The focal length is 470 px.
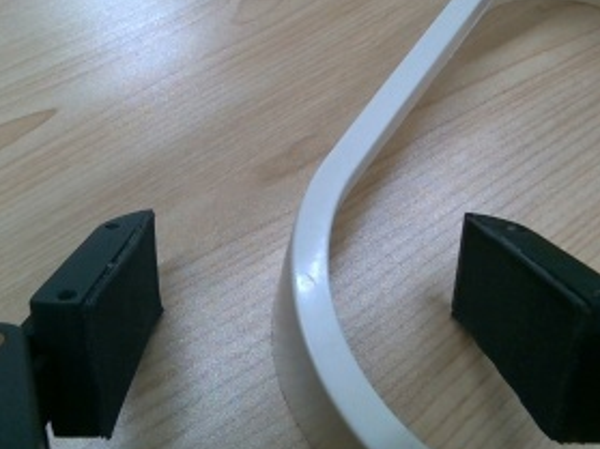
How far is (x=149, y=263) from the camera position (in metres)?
0.09

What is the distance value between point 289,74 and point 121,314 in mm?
95

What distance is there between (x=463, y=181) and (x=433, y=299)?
0.116 ft

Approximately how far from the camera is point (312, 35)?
151mm

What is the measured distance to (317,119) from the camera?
13.4cm

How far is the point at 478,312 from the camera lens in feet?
0.29

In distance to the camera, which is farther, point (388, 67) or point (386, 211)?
point (388, 67)

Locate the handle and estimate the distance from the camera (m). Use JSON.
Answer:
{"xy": [312, 273], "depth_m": 0.076}

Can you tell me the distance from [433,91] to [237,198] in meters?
0.07

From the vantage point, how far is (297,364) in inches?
2.88

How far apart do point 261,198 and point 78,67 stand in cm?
7.4

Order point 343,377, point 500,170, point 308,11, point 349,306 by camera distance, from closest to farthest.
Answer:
1. point 343,377
2. point 349,306
3. point 500,170
4. point 308,11

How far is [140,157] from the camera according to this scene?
12.4 centimetres

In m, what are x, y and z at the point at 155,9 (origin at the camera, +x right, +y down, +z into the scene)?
(-0.049, -0.073, 0.153)

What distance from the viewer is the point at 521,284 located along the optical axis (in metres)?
0.08

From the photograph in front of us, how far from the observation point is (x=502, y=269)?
0.08 metres

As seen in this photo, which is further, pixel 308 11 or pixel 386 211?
pixel 308 11

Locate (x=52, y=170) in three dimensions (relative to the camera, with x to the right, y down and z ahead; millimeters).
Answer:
(-66, -14, 120)
